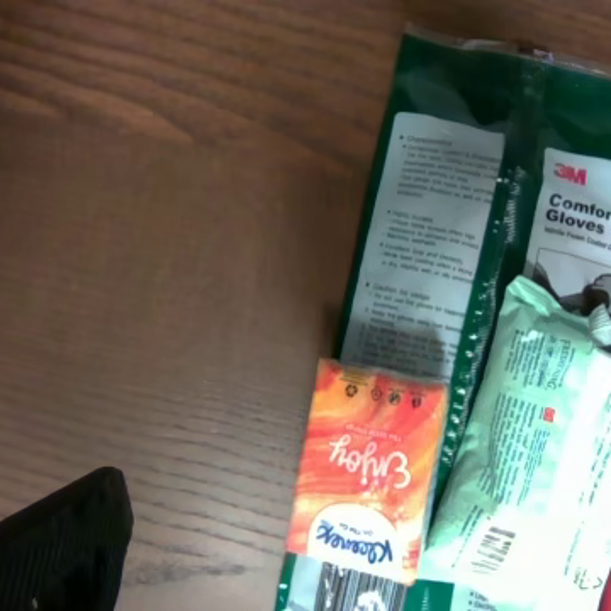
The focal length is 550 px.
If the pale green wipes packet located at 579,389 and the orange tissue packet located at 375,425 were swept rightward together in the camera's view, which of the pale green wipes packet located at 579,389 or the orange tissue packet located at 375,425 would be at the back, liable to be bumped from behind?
The orange tissue packet.
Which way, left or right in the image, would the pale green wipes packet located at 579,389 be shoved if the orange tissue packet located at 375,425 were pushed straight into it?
Right.
